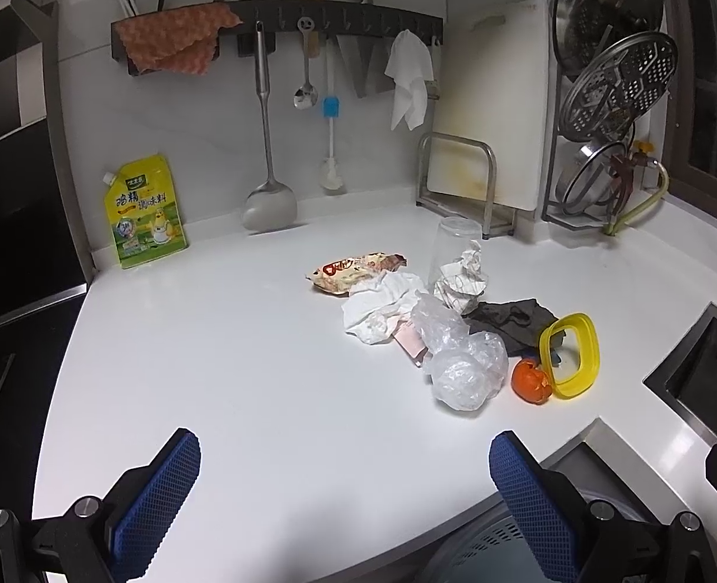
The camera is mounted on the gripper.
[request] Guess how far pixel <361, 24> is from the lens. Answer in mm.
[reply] About 516 millimetres from the camera.
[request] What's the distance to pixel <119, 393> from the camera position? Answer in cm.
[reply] About 28.5 centimetres from the camera.
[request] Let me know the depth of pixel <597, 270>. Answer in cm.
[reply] About 53.1 centimetres from the camera.
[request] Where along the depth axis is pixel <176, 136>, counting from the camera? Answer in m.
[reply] Close to 0.522 metres.
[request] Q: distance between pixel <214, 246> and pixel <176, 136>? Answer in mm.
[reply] 212 millimetres
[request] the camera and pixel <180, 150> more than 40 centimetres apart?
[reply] yes
